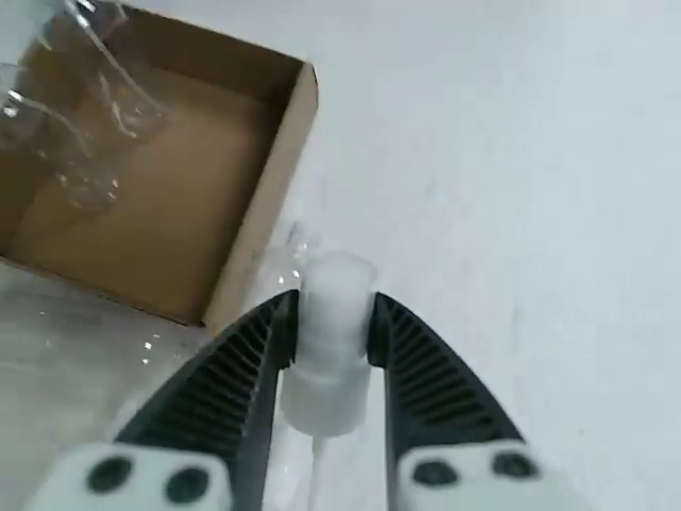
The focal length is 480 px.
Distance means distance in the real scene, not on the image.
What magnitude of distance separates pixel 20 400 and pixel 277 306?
0.21 metres

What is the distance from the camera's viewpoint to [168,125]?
0.996 feet

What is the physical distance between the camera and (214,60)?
28.0 centimetres

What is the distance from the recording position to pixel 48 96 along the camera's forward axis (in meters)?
0.27

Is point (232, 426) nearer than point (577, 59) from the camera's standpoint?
Yes

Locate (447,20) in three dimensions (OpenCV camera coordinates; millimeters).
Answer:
(66, -161, 331)

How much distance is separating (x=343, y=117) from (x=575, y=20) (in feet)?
0.60

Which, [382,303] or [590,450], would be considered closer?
[382,303]

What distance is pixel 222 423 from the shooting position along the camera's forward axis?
0.09 metres

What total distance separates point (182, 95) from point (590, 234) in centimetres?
27.1

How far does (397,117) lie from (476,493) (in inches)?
10.64

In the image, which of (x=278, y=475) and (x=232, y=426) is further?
(x=278, y=475)

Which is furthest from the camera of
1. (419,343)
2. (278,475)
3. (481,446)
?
(278,475)

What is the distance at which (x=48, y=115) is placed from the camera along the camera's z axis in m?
0.27

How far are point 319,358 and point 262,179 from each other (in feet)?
0.43

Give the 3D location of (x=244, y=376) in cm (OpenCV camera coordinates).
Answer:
(-2.3, 2.6, 10.3)

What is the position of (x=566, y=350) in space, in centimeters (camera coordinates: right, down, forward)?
(12.3, 5.5, 27.6)

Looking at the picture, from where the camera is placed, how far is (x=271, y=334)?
0.387ft

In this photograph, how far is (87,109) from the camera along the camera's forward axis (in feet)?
0.98

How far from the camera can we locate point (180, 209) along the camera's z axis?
0.29 meters

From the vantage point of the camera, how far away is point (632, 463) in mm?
259

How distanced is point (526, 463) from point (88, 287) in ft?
0.81

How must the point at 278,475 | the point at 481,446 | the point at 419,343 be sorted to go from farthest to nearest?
1. the point at 278,475
2. the point at 419,343
3. the point at 481,446
